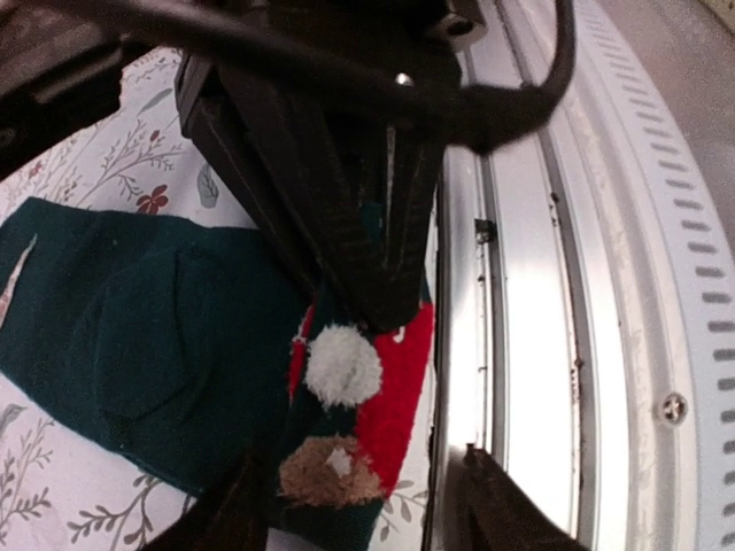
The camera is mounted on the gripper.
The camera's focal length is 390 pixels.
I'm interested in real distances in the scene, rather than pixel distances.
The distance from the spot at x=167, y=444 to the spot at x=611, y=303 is 15 cm.
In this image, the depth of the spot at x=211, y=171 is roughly 16 cm.
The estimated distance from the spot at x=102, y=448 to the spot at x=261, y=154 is 11 cm.
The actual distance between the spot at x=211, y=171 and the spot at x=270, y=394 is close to 10 cm.
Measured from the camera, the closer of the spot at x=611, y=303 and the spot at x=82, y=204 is the spot at x=611, y=303.
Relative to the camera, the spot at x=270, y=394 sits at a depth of 10 cm.
